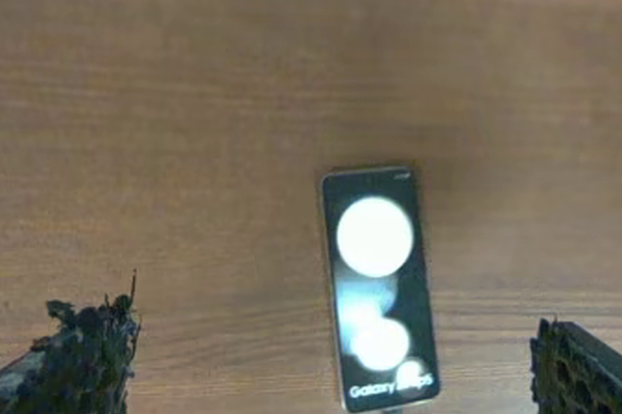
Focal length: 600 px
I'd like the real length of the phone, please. 166 millimeters, roughly.
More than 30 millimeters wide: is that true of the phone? Yes.
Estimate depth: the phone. The depth is 418 millimeters.
